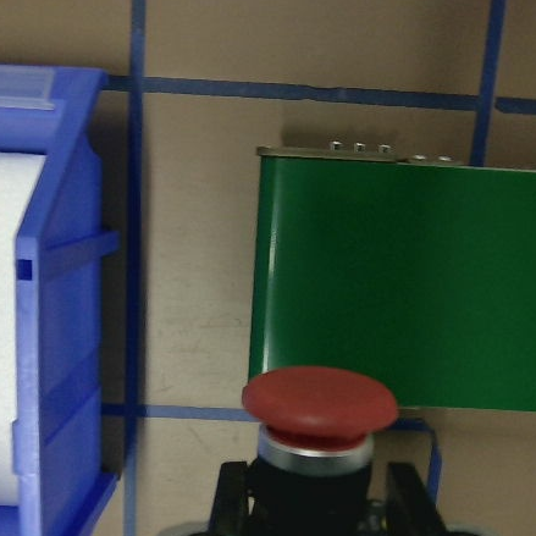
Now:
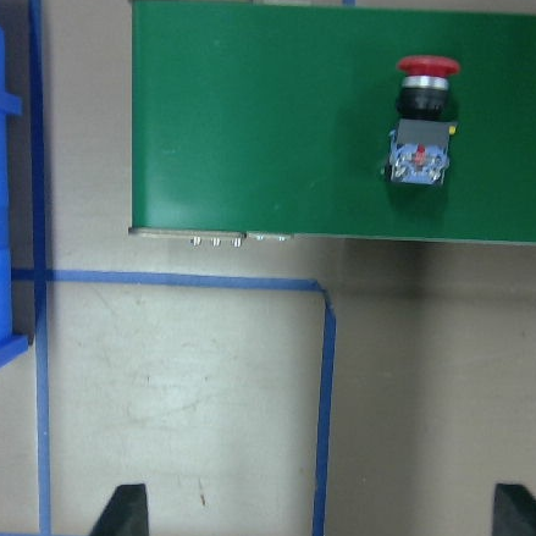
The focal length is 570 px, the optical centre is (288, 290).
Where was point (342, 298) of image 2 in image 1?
[449, 437]
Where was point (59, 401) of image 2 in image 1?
[146, 532]
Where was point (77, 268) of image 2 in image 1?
[171, 403]
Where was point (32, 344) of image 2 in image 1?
[120, 480]
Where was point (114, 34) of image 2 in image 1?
[223, 169]
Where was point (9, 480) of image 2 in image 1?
out of view
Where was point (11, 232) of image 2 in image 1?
[102, 368]
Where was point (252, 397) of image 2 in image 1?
hidden
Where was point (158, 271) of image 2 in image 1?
hidden
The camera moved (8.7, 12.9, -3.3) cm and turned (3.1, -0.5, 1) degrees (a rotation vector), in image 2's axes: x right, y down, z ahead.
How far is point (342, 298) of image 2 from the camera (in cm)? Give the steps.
In image 1: (449, 437)
Lens distortion: small
With the camera's turn undone = (449, 437) rotated by (-3.1, 0.5, -1) degrees = (460, 468)
Parallax in y = 468 - 298 = 170 px
Pixels from centre = 468 - 290 = 178 px
Depth = (focal length * move down - pixels from centre * move ahead) / parallax = (570 * 12.9 - 178 * (-3.3)) / 170 = (7353 - (-587.4)) / 170 = 7940.4 / 170 = 46.7 cm
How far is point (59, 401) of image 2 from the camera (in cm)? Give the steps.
In image 1: (146, 532)
Lens distortion: small
With the camera's turn undone = (146, 532) rotated by (-3.1, 0.5, -1) degrees = (152, 571)
Parallax in y = 571 - 401 = 170 px
Pixels from centre = 571 - 290 = 281 px
Depth = (focal length * move down - pixels from centre * move ahead) / parallax = (570 * 12.9 - 281 * (-3.3)) / 170 = (7353 - (-927.3)) / 170 = 8280.3 / 170 = 48.7 cm
